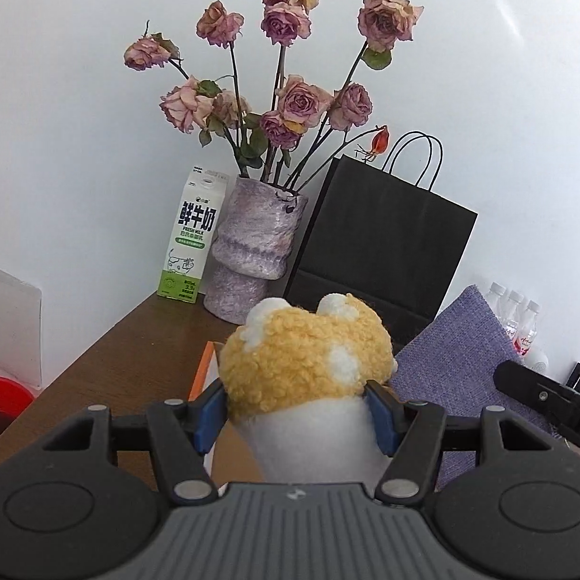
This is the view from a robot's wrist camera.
[request] depth of the yellow-and-white plush toy at column 296, row 370
Report lengths in centimeters. Leave out the unit.
[reply] 12.5
[request] depth of the box at column 204, row 190
Report lengths in centimeters. Leave out the unit.
[reply] 55.4
[request] What is the depth value of the black paper bag at column 383, row 239? Report lengths in centimeters. Leave out the unit.
[reply] 56.3
[request] how big is the box at column 204, row 190 lengthwise
Report lengths in centimeters. Leave out the unit.
[reply] 23.2
